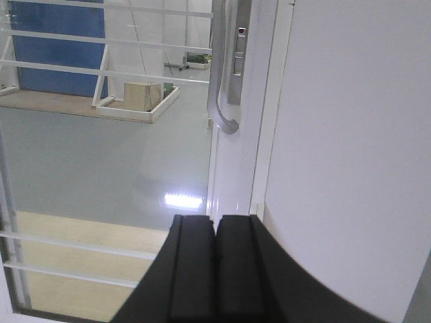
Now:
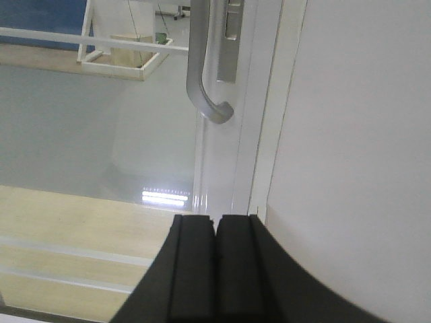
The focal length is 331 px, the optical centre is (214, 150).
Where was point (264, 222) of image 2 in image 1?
[263, 220]
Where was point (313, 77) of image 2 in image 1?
[295, 101]
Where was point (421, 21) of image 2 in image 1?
[367, 62]
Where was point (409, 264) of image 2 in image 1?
[383, 254]
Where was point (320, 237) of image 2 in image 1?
[308, 231]
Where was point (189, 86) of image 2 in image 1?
[208, 106]
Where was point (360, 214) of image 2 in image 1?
[339, 209]
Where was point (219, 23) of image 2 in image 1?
[228, 64]
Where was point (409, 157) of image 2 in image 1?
[370, 161]
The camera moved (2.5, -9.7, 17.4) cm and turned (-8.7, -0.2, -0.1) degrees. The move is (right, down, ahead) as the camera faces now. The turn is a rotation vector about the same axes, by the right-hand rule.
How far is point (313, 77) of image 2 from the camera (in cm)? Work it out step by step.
Same point in image 1: (295, 101)
Lens distortion: small
With the camera's turn undone = (295, 101) rotated by (8.7, 0.2, 0.1) degrees = (299, 48)
Shift in y = 48 - 77 = -29 px
Pixels from centre = 48 - 150 = -102 px
Depth = (focal length * move down - pixels from centre * move ahead) / shift = (331 * (-9.7) - (-102) * 17.4) / (-29) = (-3210.7 - (-1774.8)) / (-29) = -1435.9 / (-29) = 49.5 cm
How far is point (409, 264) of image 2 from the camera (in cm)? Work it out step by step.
Same point in image 1: (383, 254)
Lens distortion: small
With the camera's turn undone = (383, 254) rotated by (8.7, 0.2, 0.1) degrees = (378, 201)
Shift in y = 201 - 264 = -63 px
Pixels from centre = 201 - 150 = 51 px
Depth = (focal length * move down - pixels from centre * move ahead) / shift = (331 * (-9.7) - 51 * 17.4) / (-63) = (-3210.7 - 887.4) / (-63) = -4098.1 / (-63) = 65.0 cm
